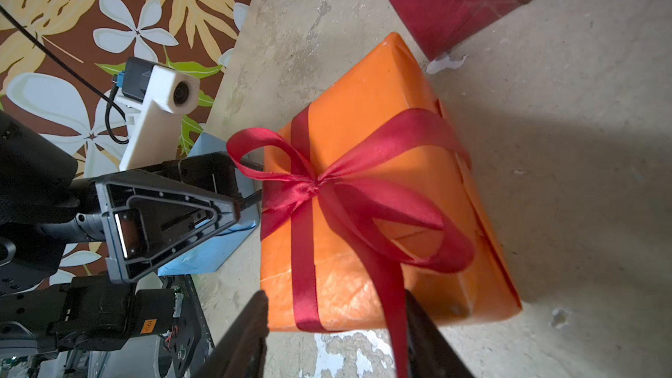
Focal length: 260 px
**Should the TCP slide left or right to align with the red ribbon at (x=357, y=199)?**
right

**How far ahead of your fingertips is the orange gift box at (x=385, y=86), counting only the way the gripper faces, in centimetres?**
approximately 6.5 cm

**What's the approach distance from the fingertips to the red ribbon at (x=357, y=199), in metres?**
approximately 0.029 m

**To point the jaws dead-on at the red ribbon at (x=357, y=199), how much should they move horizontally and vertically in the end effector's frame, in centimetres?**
right 1.1 cm, up 2.4 cm

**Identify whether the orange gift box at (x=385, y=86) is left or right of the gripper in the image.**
right

